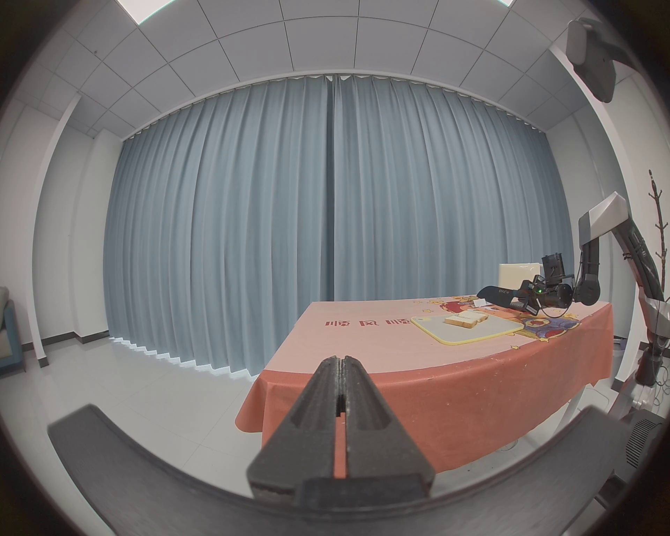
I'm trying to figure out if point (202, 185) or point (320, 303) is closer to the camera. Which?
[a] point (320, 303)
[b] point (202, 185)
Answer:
[a] point (320, 303)
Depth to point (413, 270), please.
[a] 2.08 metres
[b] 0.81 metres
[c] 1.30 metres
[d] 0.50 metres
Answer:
[c] 1.30 metres
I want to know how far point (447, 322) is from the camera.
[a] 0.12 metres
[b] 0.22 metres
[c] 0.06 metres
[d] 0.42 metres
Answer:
[d] 0.42 metres
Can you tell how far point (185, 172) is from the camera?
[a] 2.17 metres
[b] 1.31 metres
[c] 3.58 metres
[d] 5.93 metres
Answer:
[b] 1.31 metres
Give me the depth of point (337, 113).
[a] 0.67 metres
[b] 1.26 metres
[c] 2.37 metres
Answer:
[b] 1.26 metres
